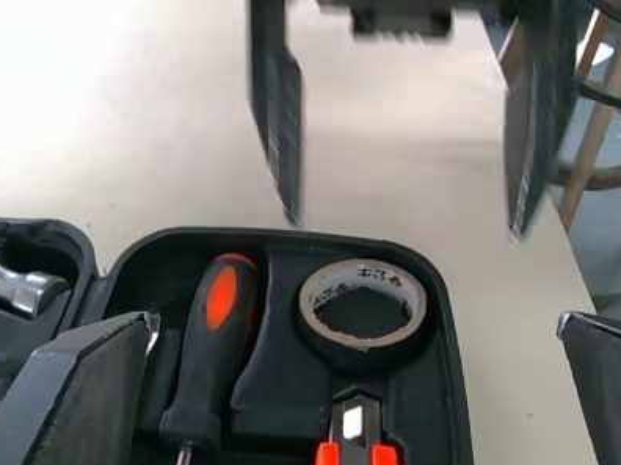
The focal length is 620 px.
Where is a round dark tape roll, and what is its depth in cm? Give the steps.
Location: (358, 354)
Endpoints: (298, 315), (425, 315)
Apparent size = 425 − 298 = 127 px
True size ≈ 4.8 cm
Distance = focal length × true size ÷ apparent size = 620 × 4.8 ÷ 127 = 23.4 cm
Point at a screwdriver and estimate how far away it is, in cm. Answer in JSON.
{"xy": [218, 328], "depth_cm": 23.3}
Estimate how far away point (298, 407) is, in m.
0.217
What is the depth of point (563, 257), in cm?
28.3
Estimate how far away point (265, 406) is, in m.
0.218
